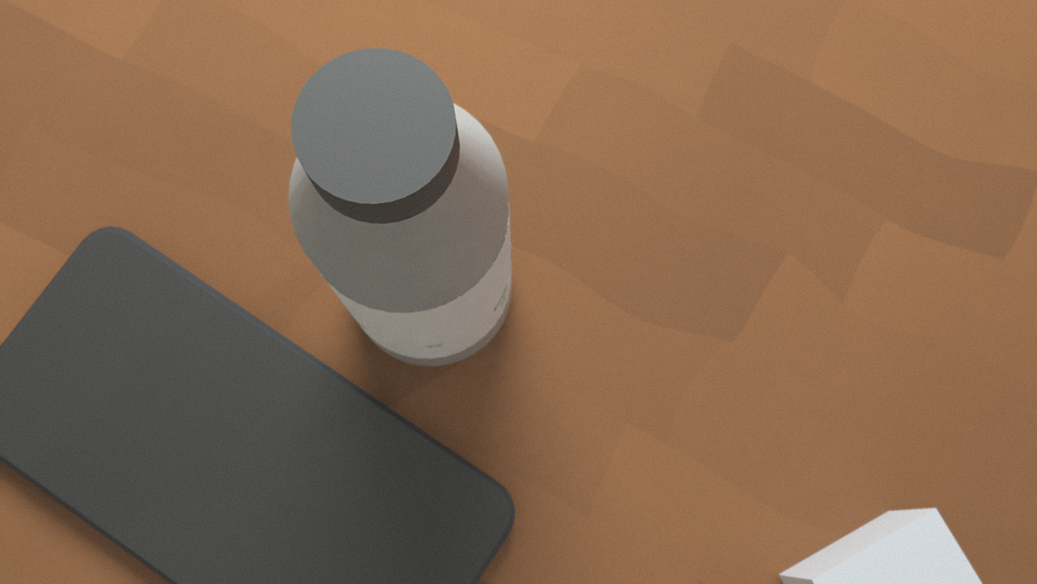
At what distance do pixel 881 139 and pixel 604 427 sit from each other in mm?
124

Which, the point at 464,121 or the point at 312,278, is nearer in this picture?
the point at 464,121

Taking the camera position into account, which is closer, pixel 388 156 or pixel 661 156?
pixel 388 156

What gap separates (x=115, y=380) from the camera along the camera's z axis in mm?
319

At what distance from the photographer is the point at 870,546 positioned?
0.280m

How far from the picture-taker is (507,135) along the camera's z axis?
1.125 feet

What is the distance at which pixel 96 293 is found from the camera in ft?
1.063

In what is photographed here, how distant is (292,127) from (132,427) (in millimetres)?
150

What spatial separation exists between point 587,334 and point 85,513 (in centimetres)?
15.1

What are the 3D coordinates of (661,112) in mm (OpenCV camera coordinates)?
(44, -56, 344)

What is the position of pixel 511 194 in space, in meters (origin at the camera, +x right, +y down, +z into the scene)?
(-0.002, -0.030, 0.339)

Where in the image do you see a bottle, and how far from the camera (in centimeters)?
[402, 206], 20.2 centimeters

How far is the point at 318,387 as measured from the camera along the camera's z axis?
0.318m

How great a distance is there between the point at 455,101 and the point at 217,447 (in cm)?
12.7

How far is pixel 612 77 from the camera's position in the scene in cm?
34.7

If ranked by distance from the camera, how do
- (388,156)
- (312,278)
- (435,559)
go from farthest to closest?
1. (312,278)
2. (435,559)
3. (388,156)

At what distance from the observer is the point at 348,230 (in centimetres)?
21.9

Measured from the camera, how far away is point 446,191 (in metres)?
0.216
